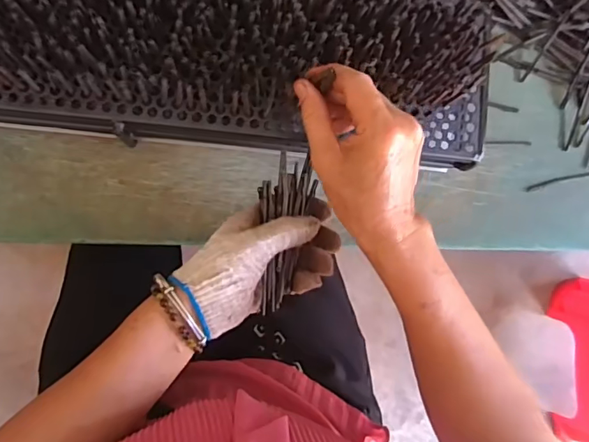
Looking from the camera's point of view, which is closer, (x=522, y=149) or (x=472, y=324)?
(x=472, y=324)

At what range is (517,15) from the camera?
532mm

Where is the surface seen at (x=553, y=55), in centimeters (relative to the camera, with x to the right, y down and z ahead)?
(28.0, -17.9, 55.3)

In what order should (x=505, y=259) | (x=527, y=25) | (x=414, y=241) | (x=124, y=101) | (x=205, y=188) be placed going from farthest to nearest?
1. (x=505, y=259)
2. (x=527, y=25)
3. (x=205, y=188)
4. (x=124, y=101)
5. (x=414, y=241)

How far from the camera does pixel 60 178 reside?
46.0 centimetres

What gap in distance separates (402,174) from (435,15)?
0.164 metres

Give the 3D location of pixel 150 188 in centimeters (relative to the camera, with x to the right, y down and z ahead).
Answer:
(-13.8, -3.1, 46.9)

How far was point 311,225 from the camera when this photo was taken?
39.2 centimetres

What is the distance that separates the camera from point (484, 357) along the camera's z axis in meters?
0.359

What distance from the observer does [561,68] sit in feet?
1.809

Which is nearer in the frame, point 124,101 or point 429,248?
point 429,248

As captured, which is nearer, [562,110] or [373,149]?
[373,149]

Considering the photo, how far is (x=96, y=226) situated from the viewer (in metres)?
0.461

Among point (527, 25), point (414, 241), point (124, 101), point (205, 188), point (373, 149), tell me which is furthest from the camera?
point (527, 25)

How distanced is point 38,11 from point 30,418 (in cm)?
28.6

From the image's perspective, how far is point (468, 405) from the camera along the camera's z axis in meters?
0.360

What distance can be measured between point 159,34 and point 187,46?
0.089 feet

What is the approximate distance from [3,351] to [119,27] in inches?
35.02

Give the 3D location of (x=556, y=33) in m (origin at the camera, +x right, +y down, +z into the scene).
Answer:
(0.273, -0.196, 0.532)

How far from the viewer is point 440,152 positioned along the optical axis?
1.453 feet

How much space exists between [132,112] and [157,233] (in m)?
0.127

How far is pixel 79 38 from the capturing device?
0.352 metres

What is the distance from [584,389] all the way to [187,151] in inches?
43.14
